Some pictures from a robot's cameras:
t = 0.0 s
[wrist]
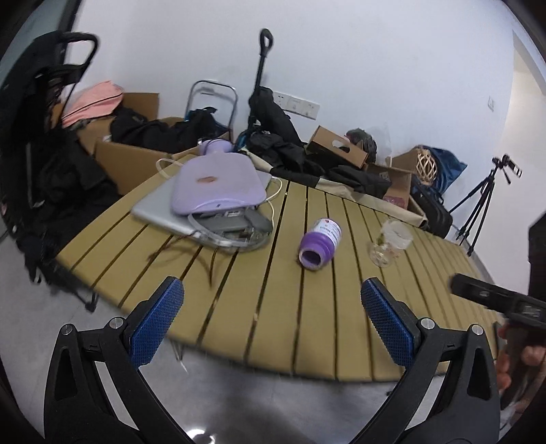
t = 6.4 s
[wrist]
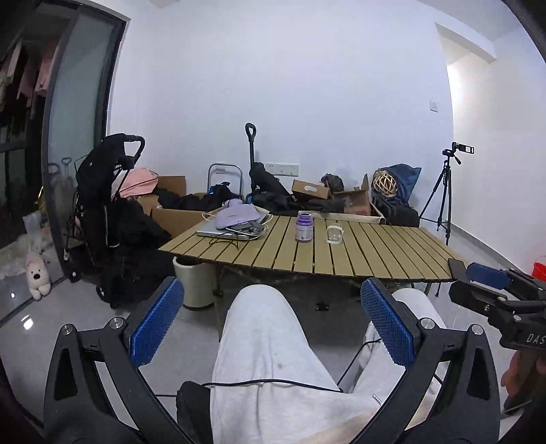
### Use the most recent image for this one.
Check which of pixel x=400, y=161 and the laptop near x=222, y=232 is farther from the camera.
pixel x=400, y=161

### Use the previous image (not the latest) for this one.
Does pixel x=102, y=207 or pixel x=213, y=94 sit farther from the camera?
pixel x=213, y=94

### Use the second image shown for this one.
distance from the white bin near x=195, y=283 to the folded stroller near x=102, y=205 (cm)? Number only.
60.9

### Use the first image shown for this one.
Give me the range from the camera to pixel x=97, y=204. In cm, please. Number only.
51.6

